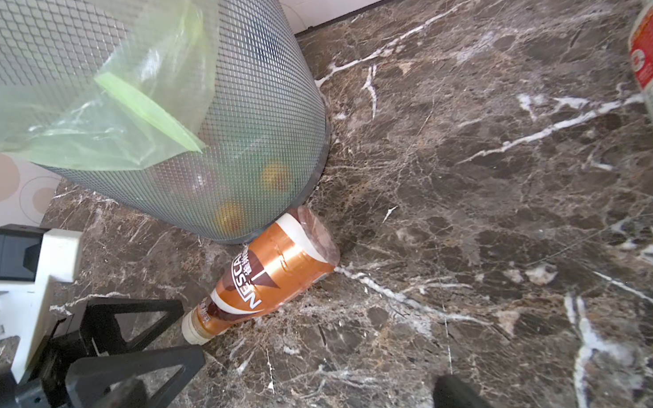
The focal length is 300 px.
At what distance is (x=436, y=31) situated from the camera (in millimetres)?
340

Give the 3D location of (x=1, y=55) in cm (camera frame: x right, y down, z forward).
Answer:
(-12.5, -5.3, 10.2)

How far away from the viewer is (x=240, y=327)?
0.908 ft

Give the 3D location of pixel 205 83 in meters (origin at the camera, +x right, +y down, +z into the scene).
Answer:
(-0.071, -0.065, 0.169)

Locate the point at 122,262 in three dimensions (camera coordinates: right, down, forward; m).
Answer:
(-0.293, 0.078, 0.388)

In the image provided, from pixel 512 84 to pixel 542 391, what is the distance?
0.222m

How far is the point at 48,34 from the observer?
10.9cm

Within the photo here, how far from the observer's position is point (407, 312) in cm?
23.2

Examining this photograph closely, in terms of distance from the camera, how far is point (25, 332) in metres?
0.160

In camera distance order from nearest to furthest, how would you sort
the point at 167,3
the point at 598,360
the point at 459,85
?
the point at 167,3 → the point at 598,360 → the point at 459,85

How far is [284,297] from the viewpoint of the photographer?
0.761 feet

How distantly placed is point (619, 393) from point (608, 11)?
0.269m

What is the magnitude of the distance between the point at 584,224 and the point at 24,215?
885 millimetres

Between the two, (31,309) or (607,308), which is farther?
(607,308)

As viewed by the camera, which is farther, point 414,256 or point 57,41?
point 414,256

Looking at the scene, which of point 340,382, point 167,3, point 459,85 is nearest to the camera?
point 167,3

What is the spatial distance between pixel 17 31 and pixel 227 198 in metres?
0.156

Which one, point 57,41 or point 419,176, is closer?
point 57,41

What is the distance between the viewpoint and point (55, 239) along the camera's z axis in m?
0.173

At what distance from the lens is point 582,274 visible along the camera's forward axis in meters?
0.207

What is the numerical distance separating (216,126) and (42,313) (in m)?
0.161

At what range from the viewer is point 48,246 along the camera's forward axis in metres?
0.170
